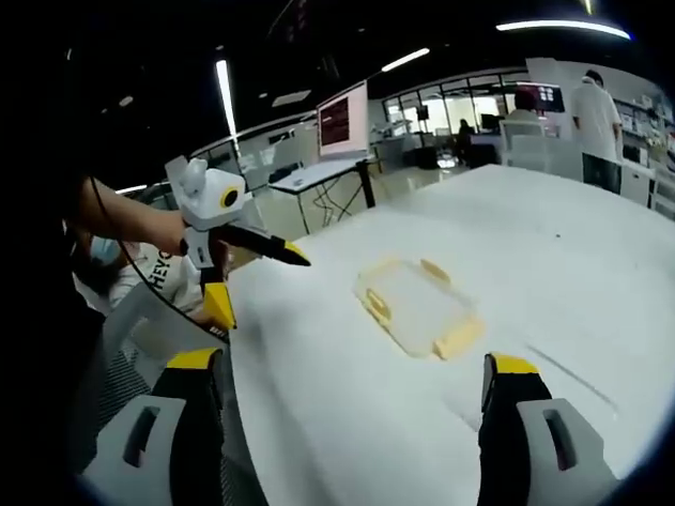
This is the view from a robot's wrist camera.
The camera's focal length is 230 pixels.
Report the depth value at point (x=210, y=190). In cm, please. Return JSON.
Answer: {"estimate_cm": 22.8}
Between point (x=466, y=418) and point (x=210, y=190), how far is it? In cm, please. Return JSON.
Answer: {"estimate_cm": 35.2}
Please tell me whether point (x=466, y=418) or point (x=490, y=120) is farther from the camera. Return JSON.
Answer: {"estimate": "point (x=490, y=120)"}
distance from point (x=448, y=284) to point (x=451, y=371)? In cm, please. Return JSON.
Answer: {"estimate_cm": 14.2}
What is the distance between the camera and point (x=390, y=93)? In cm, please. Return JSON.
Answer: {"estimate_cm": 455.0}
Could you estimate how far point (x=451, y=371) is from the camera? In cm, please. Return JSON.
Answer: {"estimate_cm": 18.3}
